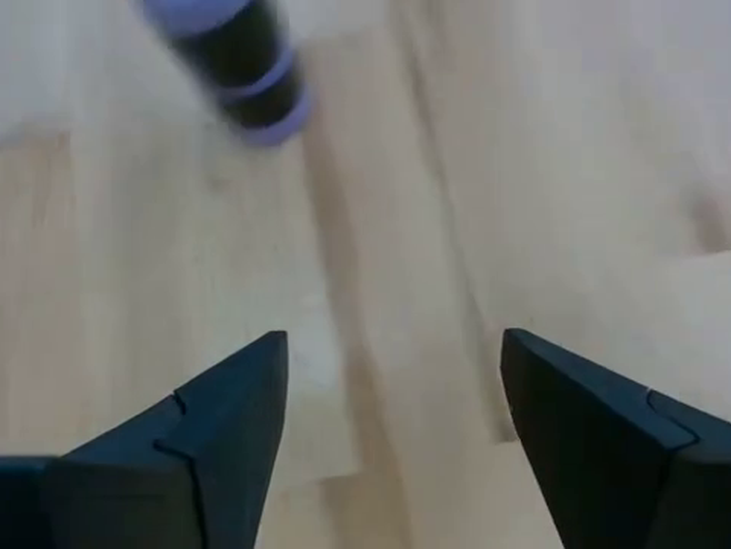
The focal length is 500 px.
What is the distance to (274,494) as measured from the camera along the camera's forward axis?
157 millimetres

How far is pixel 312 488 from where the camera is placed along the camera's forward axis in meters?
0.157

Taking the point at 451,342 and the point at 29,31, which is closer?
the point at 451,342

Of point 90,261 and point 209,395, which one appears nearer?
point 209,395

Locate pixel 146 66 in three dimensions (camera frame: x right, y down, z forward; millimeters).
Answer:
(-86, -82, 193)

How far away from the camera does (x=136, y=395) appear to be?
16.8cm

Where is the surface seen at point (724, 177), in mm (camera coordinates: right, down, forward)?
(118, -32, 164)

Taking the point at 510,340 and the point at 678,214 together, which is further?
the point at 678,214

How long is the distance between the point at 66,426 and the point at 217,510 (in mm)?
132

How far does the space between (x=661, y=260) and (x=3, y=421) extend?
229mm

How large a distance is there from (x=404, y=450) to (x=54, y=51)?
207mm

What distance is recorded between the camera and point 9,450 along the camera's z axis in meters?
0.168

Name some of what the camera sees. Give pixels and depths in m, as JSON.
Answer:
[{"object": "bottle", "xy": [235, 55], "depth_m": 0.128}]

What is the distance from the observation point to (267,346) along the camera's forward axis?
9.5 cm

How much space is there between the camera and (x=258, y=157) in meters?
0.181

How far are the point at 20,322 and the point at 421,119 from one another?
16.2 cm

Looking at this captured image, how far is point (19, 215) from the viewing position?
0.609 feet

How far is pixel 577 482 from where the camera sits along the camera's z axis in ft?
0.259
